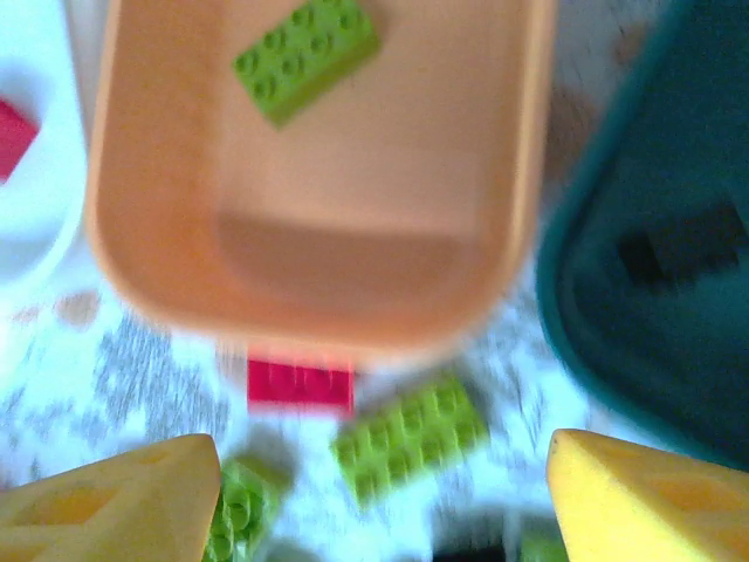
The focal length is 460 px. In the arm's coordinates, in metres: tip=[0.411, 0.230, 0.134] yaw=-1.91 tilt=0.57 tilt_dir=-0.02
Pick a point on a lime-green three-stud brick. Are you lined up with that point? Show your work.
Lime-green three-stud brick: at (318, 46)
Spot straight below the gripper: (426, 388)
Gap right in the picture ≈ -0.042 m
Gap up in the picture ≈ 0.149 m
Picture right, in the arm's axes = (cos(yaw), sin(yaw)) = (cos(-1.91), sin(-1.91)) = (-0.333, -0.943)
Picture up, in the arm's axes = (-sin(yaw), cos(yaw)) = (0.943, -0.333)
Move = gap right × picture right + gap up × picture up = -0.042 × (-0.333, -0.943) + 0.149 × (0.943, -0.333) = (0.154, -0.010) m
Goal = tip + move = (0.411, 0.230) + (0.154, -0.010) = (0.565, 0.220) m
Distance to move = √(0.154² + (-0.010)²) = 0.154 m
Lined up (within 0.02 m)? 0.154 ≥ 0.02, so no
